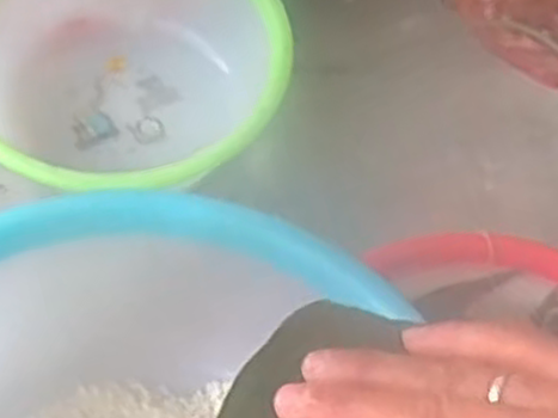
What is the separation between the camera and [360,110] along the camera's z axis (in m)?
1.13

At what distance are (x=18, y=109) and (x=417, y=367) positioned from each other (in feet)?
2.98

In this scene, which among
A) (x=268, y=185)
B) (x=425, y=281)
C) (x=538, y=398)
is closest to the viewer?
(x=538, y=398)

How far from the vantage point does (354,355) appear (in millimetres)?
304

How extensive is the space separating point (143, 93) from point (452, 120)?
377 mm

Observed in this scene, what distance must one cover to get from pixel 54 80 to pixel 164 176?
25.7cm

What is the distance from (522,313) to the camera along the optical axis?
90.1 centimetres

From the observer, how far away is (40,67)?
3.656 feet

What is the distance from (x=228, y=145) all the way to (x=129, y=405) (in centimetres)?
46.1

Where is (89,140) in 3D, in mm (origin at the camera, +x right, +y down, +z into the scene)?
(-228, -83, 1103)

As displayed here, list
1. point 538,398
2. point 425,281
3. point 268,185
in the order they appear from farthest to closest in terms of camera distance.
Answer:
point 268,185, point 425,281, point 538,398

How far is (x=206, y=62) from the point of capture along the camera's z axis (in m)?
1.17

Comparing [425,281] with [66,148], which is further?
[66,148]

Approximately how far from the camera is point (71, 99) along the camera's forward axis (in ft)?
3.75

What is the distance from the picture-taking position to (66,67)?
3.719ft

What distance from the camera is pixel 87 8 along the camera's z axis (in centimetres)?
112.0

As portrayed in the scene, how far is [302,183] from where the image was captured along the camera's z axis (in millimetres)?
1069

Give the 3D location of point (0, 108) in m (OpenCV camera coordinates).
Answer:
(-0.334, -0.122, 1.097)

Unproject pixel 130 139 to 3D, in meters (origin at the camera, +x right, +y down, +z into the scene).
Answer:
(-0.179, -0.085, 1.115)

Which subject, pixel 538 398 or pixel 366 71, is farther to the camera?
pixel 366 71

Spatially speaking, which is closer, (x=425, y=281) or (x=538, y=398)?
(x=538, y=398)

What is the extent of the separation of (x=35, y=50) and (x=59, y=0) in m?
0.07

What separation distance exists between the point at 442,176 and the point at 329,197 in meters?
0.13
